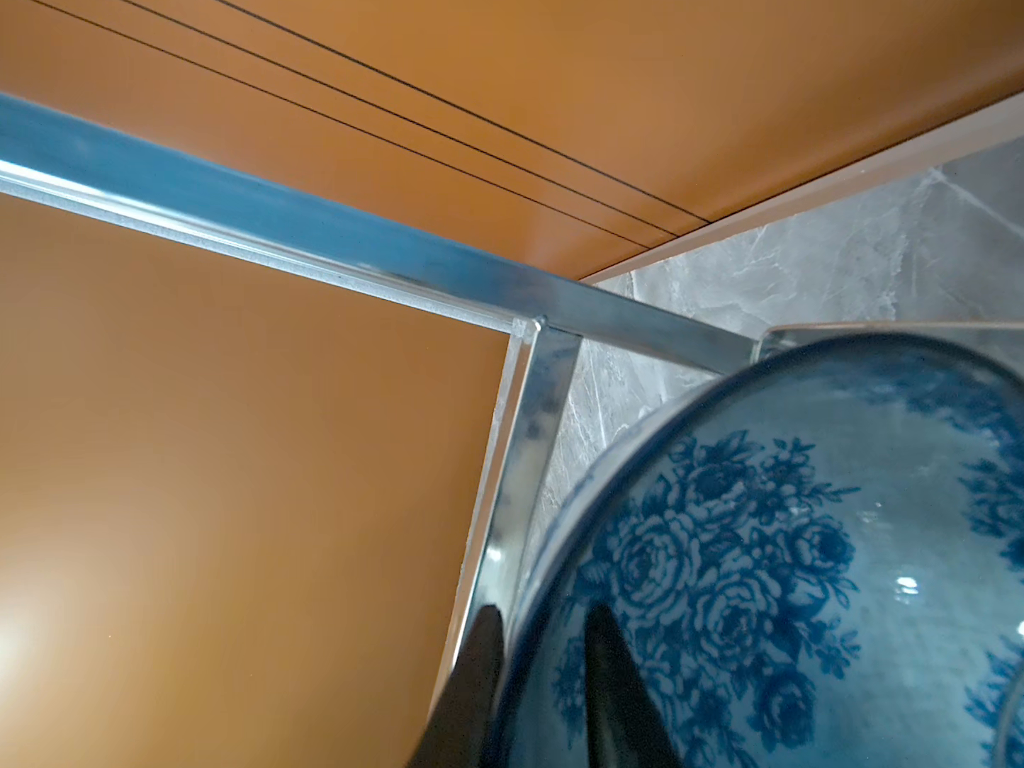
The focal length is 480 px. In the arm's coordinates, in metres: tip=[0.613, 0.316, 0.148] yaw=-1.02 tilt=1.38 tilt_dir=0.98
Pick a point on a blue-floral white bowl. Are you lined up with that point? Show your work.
Blue-floral white bowl: at (861, 650)
Where the gripper would land if lowered vertically: (702, 646)
Offset right in the image ≈ 0.011 m
Offset up in the image ≈ 0.000 m
Image right, in the arm's axes = (cos(yaw), sin(yaw)) = (cos(-1.02), sin(-1.02)) = (0.523, -0.852)
Image up, in the arm's axes = (-sin(yaw), cos(yaw)) = (0.852, 0.523)
Move = offset right · image right + offset up · image up = 0.011 · (0.523, -0.852) + 0.000 · (0.852, 0.523) = (0.006, -0.009) m
Target = tip + move = (0.613, 0.316) + (0.006, -0.009) = (0.619, 0.307) m
Distance to move = √(0.006² + (-0.009)²) = 0.011 m
Lined up (within 0.02 m)? 0.011 < 0.02, so yes
